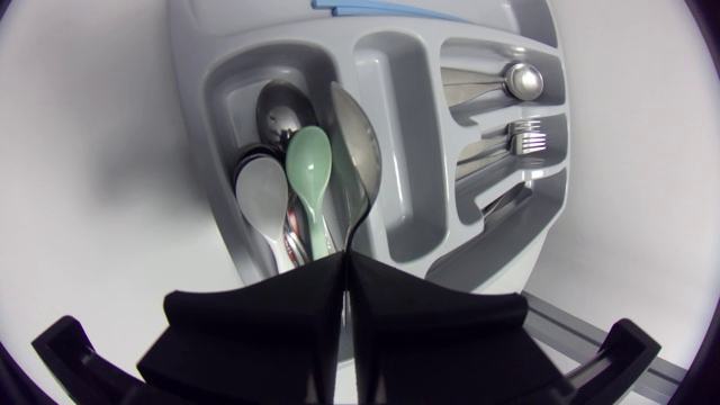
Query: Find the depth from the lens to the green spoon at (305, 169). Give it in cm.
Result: About 12.4 cm.
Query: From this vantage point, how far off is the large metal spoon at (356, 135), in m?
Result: About 0.099 m.
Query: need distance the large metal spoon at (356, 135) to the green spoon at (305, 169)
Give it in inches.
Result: About 1.4 in.
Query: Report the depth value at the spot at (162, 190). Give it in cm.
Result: About 11.0 cm.
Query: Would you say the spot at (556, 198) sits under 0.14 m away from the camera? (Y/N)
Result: N.
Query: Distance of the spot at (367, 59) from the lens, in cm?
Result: About 13.4 cm.
